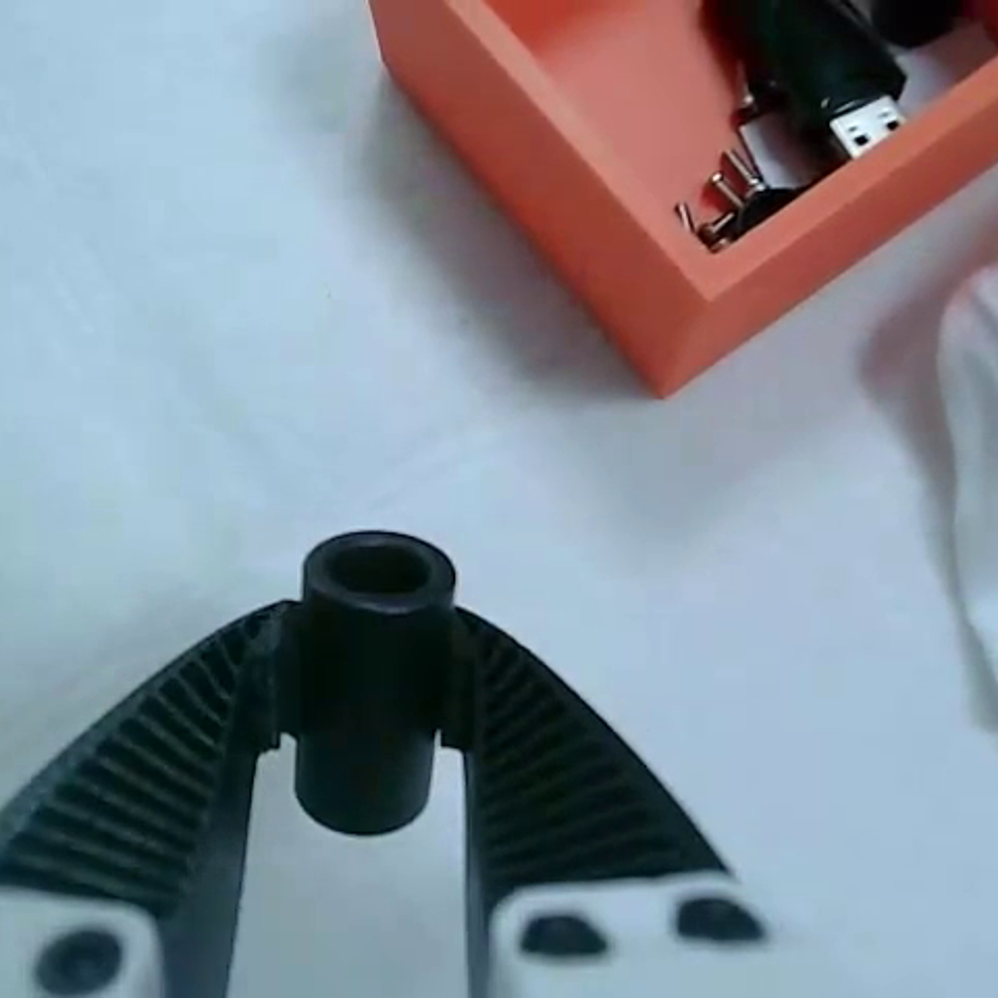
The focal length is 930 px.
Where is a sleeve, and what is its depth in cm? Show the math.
Location: (375, 716)
Opposite edges: (356, 835), (386, 533)
Size in pixels = √((386 - 356)² + (835 - 533)²) = 303 px
Real size ≈ 4.3 cm
Depth = focal length · real size / size in pixels = 930 · 4.3 / 303 = 13.2 cm
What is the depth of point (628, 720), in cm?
17.9
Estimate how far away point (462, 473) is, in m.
0.193
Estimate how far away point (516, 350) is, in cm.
19.7
